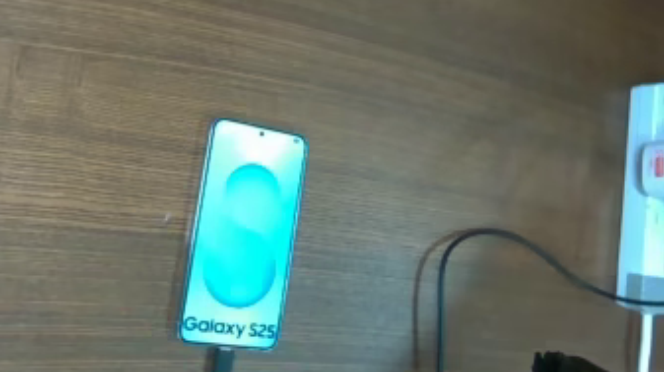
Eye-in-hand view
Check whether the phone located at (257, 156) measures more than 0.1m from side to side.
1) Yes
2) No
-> 2) No
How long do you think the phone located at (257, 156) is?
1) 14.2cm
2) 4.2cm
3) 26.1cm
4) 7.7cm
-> 1) 14.2cm
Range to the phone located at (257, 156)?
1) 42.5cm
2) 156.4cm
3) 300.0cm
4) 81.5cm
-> 1) 42.5cm
